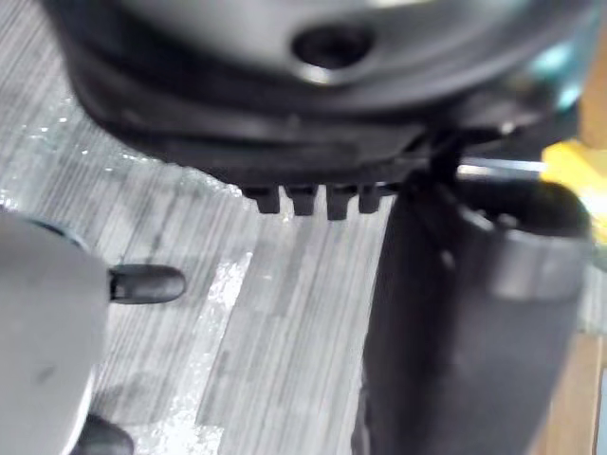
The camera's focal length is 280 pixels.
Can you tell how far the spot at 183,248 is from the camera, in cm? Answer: ~58.4cm
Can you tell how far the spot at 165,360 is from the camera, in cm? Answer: ~56.0cm
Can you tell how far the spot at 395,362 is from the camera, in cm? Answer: ~6.4cm
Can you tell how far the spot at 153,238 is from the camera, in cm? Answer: ~56.4cm
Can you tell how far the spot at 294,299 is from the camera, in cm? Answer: ~67.6cm
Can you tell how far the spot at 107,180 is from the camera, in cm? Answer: ~53.4cm
